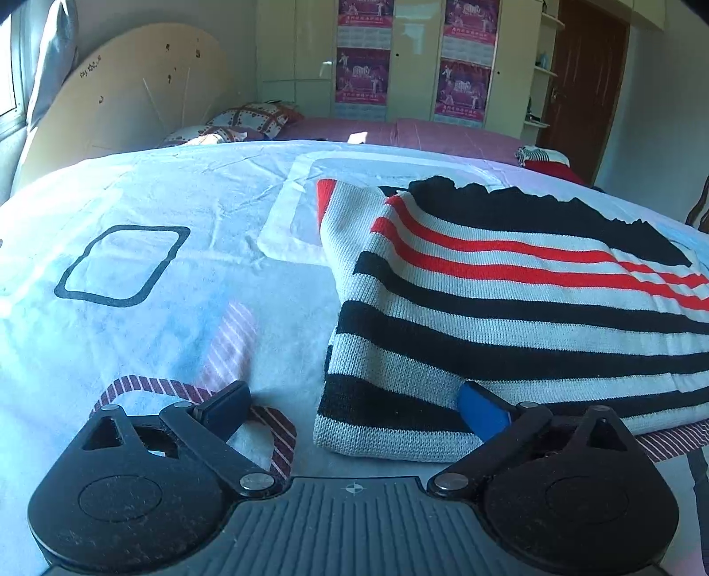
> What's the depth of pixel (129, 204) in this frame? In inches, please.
12.4 inches
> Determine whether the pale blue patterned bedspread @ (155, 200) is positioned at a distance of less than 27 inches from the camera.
Yes
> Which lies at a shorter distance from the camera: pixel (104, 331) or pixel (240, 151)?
Pixel (104, 331)
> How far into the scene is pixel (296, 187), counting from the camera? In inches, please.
12.9 inches
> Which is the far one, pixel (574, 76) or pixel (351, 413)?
Pixel (574, 76)
